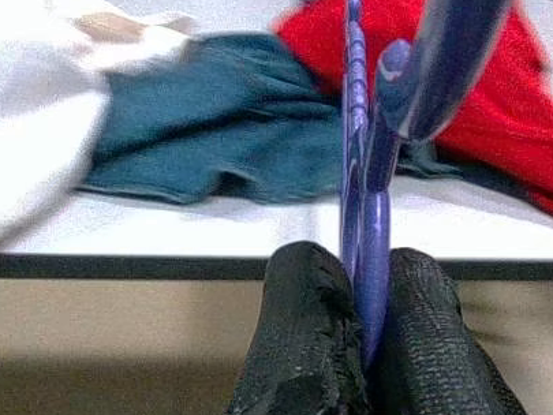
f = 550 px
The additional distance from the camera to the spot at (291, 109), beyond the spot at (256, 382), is 13.2 in.
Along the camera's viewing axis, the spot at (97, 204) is 12.2 in out.
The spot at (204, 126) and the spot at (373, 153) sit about 11.8 in from each other.
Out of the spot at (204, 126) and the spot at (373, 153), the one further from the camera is the spot at (204, 126).
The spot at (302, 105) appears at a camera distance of 15.7 in.
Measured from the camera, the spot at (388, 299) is 3.0 in away.
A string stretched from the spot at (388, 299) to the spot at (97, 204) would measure 10.3 in.
